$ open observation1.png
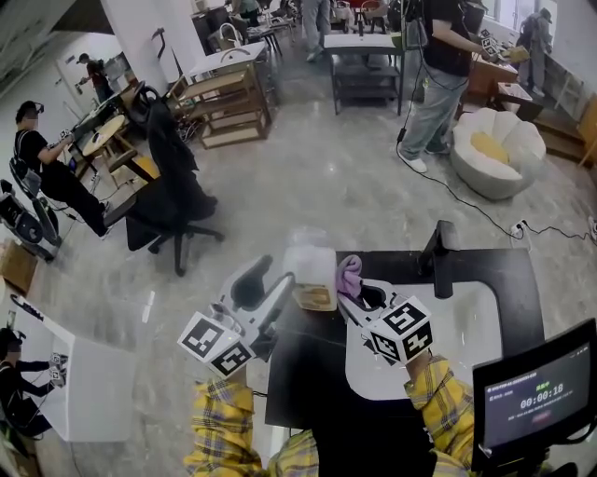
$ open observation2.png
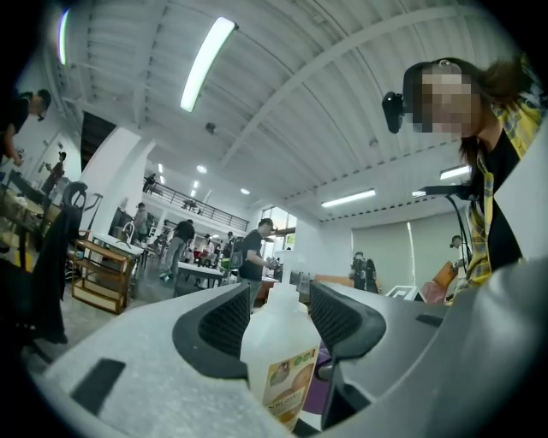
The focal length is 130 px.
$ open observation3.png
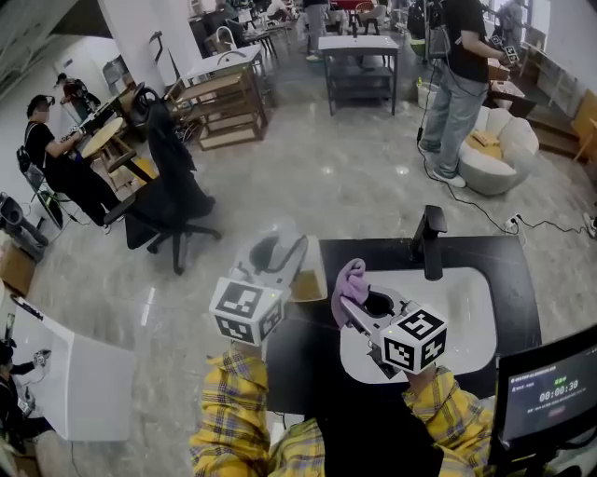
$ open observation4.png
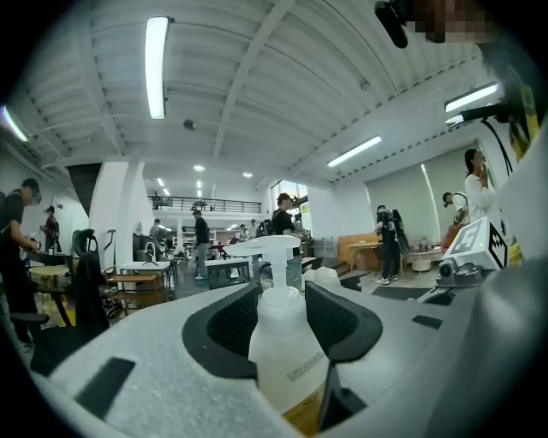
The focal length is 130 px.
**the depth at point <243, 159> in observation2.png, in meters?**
The depth is 2.38 m.

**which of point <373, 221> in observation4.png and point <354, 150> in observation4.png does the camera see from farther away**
Point <373, 221> in observation4.png is the more distant one.

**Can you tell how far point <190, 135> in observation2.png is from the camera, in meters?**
Close to 1.86 m.

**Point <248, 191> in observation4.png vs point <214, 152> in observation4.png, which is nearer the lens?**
Point <214, 152> in observation4.png is closest.

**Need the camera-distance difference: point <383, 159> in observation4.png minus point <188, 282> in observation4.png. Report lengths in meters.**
0.70 m more distance.

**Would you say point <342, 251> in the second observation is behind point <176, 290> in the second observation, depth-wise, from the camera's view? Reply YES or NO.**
YES.

